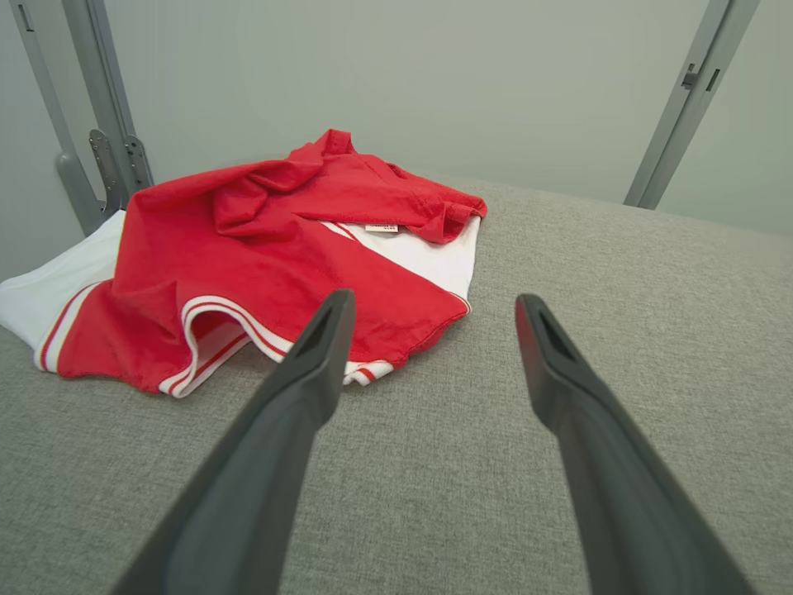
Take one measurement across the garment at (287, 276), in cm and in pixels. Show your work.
True span ≈ 28.9 cm
Endpoints: (33, 357), (487, 213)
Span in the image = √((487 - 33)² + (357 - 213)²) = 476 px
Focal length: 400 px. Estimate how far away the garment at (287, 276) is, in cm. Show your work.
Distance from the camera = focal length · true span / span in the image = 400 · 28.9 / 476 = 24.3 cm
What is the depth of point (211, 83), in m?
0.573
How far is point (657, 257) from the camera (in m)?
0.321
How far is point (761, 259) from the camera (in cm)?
34.4
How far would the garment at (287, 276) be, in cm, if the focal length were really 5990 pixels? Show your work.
Distance from the camera = focal length · true span / span in the image = 5990 · 28.9 / 476 = 363.7 cm
